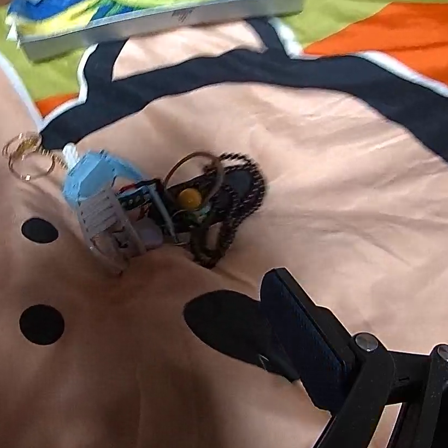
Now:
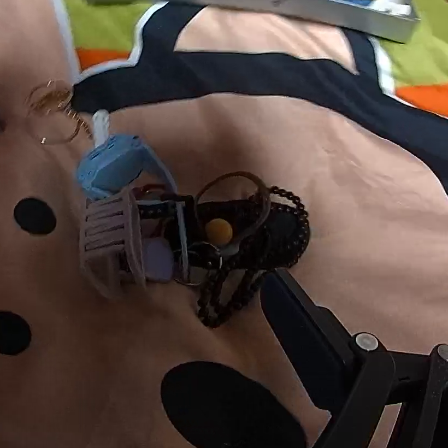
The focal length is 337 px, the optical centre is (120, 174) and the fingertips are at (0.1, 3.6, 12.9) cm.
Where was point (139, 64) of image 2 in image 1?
[88, 99]
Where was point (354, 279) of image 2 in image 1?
[313, 196]
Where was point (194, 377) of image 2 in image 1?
[206, 305]
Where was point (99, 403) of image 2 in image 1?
[137, 346]
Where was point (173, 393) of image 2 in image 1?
[194, 320]
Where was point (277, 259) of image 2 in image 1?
[245, 207]
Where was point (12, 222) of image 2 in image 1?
[22, 240]
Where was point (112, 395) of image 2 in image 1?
[146, 337]
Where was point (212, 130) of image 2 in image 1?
[160, 130]
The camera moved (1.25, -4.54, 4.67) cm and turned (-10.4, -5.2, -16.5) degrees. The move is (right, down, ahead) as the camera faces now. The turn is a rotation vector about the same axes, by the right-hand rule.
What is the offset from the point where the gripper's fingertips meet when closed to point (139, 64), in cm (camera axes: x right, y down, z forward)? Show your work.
Same point in image 1: (88, 99)
Lens distortion: too large to triangulate
Depth by eye ≈ 27.5 cm
Right of the camera ≈ 1.6 cm
Down from the camera ≈ -9.3 cm
From the fingertips = (right, down, depth) − fingertips = (1.6, -9.3, 27.5) − (0.1, 3.6, 12.9) = (1.5, -12.9, 14.6) cm
Between the fingers? no
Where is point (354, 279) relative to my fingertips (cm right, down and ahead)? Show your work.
Same point in image 1: (313, 196)
Lens distortion: too large to triangulate
Depth by eye ≈ 17.1 cm
Right of the camera ≈ 15.2 cm
Down from the camera ≈ 6.8 cm
From the fingertips = (right, down, depth) − fingertips = (15.2, 6.8, 17.1) − (0.1, 3.6, 12.9) = (15.1, 3.2, 4.2) cm
Between the fingers? no
